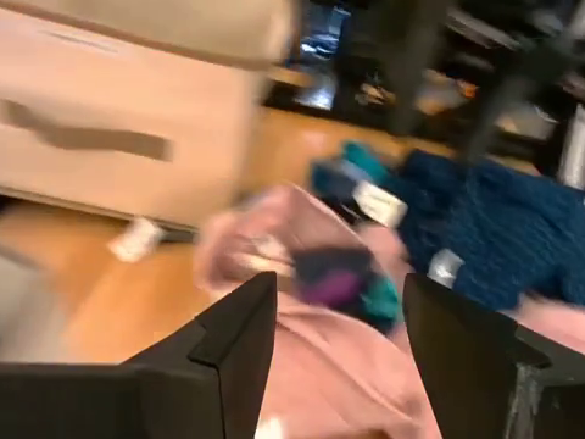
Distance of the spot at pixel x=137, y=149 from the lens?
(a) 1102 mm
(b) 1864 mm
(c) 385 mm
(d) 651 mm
(c)
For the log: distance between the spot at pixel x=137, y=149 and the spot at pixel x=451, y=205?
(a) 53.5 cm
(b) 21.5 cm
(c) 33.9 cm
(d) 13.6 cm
(c)
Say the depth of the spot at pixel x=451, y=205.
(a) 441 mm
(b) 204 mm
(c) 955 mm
(a)
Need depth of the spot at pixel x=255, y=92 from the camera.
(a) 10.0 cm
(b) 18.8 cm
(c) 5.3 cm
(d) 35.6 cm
(d)
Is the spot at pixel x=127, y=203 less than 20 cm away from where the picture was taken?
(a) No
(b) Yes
(a)
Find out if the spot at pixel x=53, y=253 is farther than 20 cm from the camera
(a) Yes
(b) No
(a)
